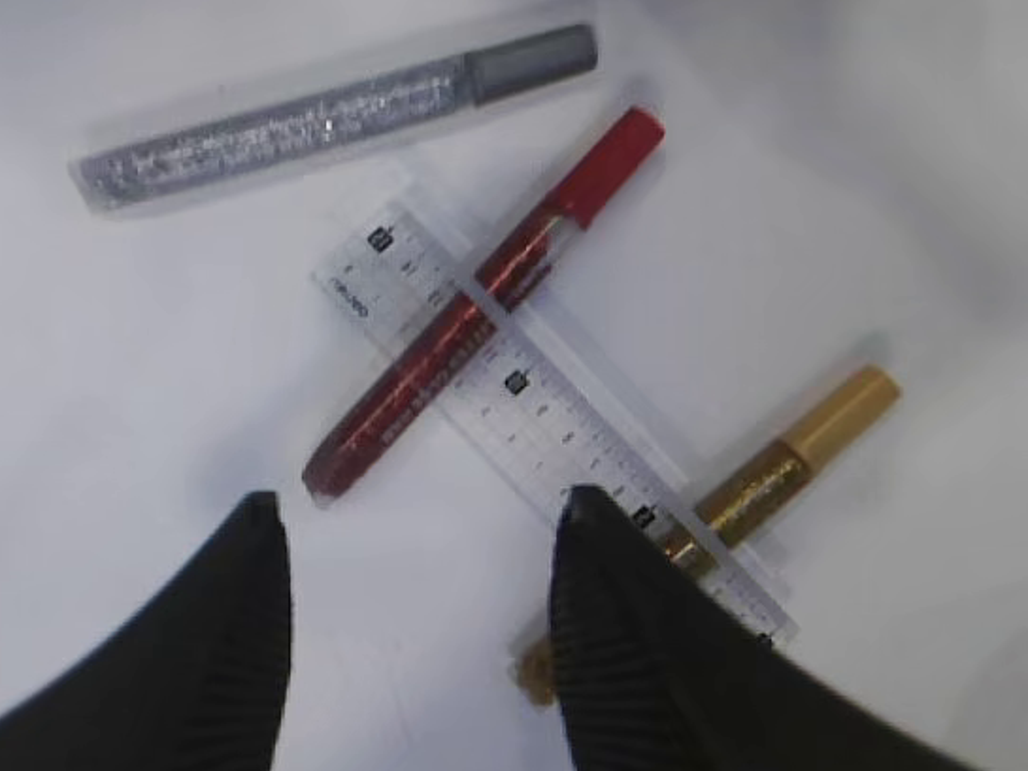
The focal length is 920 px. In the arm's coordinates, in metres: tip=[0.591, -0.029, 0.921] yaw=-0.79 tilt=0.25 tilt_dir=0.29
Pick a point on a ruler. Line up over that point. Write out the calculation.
Ruler: pixel (547, 398)
Where the gripper would land: (353, 324)
Error right in the picture ≈ 0.052 m
Error up in the picture ≈ -0.022 m
Picture right, in the arm's axes = (cos(yaw), sin(yaw)) = (cos(-0.79), sin(-0.79)) = (0.704, -0.710)
Picture up, in the arm's axes = (-sin(yaw), cos(yaw)) = (0.710, 0.704)
Move = error right × picture right + error up × picture up = 0.052 × (0.704, -0.710) + (-0.022) × (0.710, 0.704) = (0.021, -0.052) m
Goal = tip + move = (0.591, -0.029) + (0.021, -0.052) = (0.612, -0.081) m
Distance to move = √(0.021² + (-0.052)²) = 0.056 m
Lined up before moving (within 0.02 m)? 0.056 ≥ 0.02, so no
